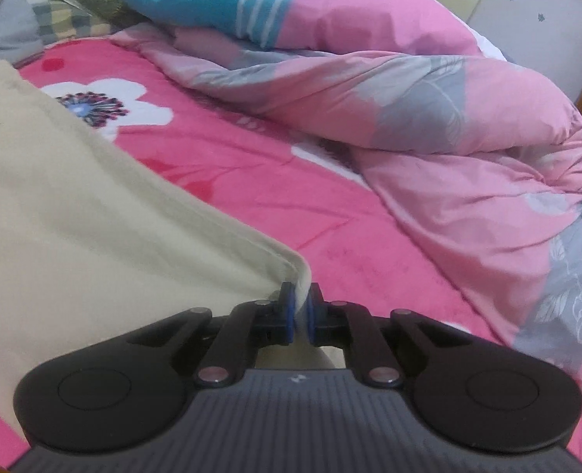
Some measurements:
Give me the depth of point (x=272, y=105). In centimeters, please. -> 38.5 centimetres
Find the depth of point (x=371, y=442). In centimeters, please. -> 3.8 centimetres
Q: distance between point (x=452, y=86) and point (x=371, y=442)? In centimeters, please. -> 43.1 centimetres
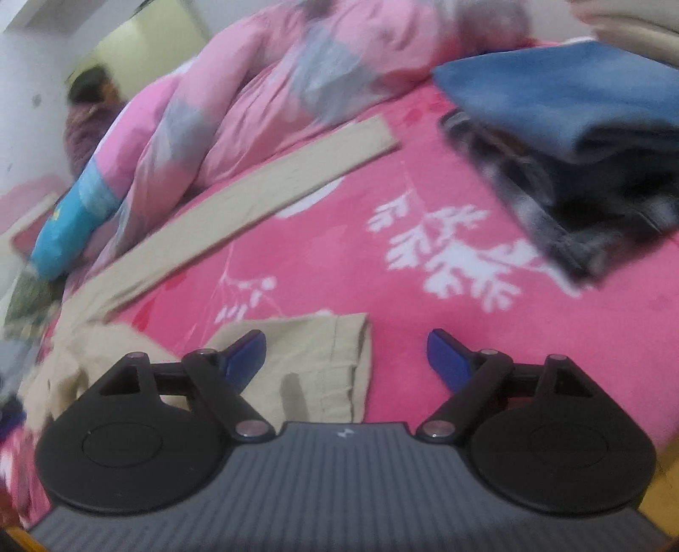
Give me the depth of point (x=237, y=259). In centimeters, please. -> 32.9 centimetres
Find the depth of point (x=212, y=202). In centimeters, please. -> 53.4 centimetres
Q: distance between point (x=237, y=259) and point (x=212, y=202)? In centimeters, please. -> 26.0 centimetres
